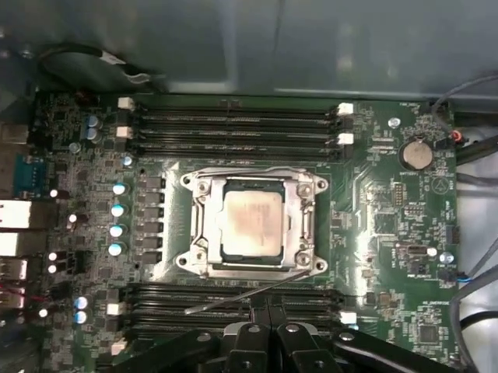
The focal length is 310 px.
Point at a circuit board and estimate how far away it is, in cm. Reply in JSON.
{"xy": [386, 229], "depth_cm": 21.3}
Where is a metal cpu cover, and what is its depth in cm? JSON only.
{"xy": [253, 232], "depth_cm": 20.5}
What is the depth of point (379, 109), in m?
0.221
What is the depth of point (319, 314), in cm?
20.5
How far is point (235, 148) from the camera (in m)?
0.218
